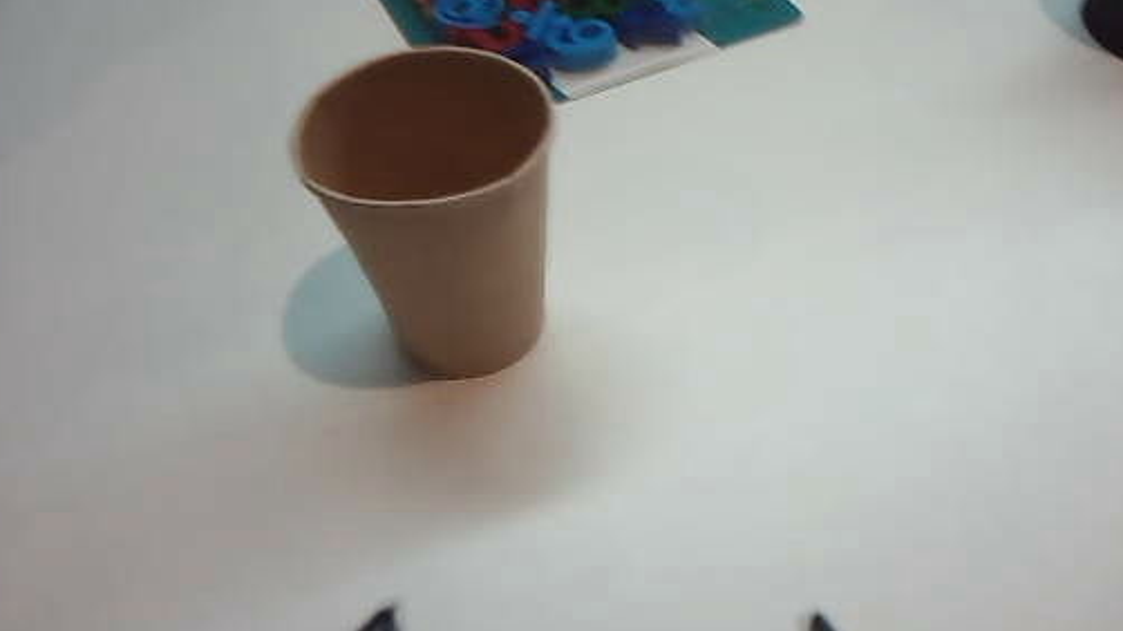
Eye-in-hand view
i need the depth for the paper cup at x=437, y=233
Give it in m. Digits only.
0.288

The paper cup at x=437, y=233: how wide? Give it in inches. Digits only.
2.6

